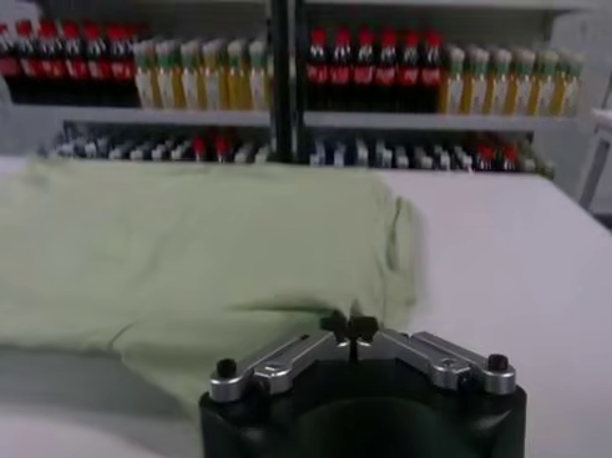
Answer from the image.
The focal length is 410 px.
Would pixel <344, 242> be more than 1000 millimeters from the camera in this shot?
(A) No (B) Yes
(A)

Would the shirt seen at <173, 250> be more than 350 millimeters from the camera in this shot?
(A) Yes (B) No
(A)

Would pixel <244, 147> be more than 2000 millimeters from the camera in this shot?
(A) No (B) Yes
(A)

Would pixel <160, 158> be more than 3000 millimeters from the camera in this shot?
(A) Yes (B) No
(B)

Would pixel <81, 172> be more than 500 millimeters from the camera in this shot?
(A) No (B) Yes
(B)

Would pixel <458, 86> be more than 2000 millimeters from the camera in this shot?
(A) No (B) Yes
(A)

